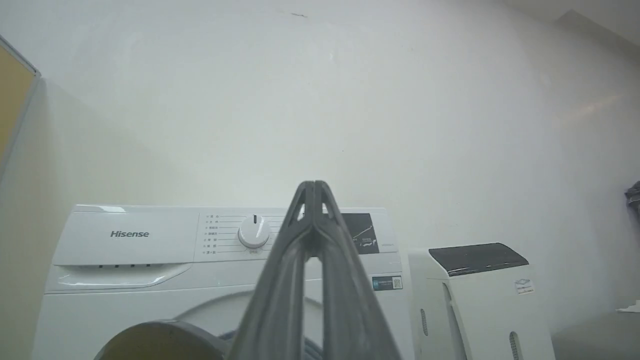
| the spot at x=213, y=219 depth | 45.6 cm |
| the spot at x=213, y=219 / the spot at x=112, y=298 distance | 19.3 cm |
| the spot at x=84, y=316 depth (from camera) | 35.6 cm |
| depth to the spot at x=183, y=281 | 40.4 cm |
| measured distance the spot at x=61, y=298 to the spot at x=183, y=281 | 18.4 cm |
